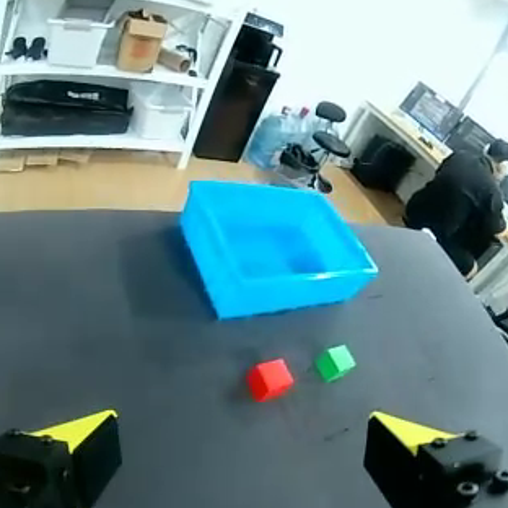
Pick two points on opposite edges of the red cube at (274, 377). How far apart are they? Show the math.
True span ~ 4.3 cm
Edge pixels: (249, 386), (290, 373)
Span in pixels = sqrt((290 - 249)**2 + (386 - 373)**2) = 43 px
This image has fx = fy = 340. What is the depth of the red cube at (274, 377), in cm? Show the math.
Depth = focal length * true span / span in pixels = 340 * 4.3 / 43 = 34.0 cm
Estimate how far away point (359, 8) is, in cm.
165.7
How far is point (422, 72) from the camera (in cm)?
220.5
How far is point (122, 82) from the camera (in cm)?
161.2
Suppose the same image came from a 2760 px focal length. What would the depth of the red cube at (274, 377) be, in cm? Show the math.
Depth = focal length * true span / span in pixels = 2760 * 4.3 / 43 = 276.0 cm
